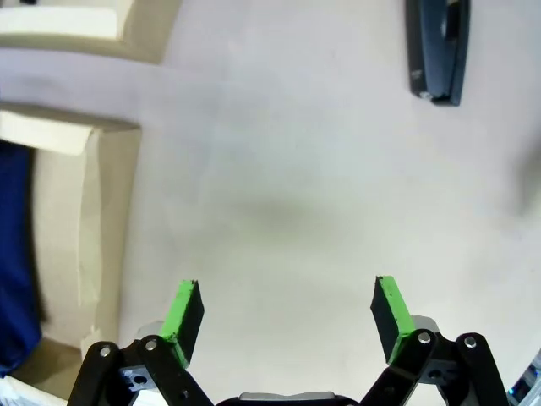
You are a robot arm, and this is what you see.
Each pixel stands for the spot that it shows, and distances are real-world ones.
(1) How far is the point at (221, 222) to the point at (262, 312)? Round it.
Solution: about 4 inches
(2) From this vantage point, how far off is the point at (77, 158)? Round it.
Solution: about 8 inches
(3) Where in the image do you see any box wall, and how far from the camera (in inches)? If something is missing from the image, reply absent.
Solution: (93, 170), 6 inches
